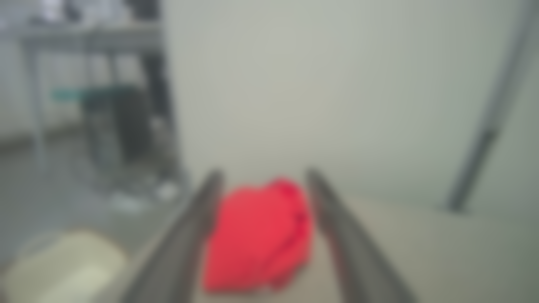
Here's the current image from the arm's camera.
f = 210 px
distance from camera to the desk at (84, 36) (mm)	724
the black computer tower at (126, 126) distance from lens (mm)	1381
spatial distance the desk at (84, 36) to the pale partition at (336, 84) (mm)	910
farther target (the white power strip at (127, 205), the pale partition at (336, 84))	white power strip
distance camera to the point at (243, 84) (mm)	672
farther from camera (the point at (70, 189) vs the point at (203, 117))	point at (70, 189)
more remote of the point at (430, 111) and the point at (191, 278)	point at (430, 111)
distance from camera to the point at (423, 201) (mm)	664
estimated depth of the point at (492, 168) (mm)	585
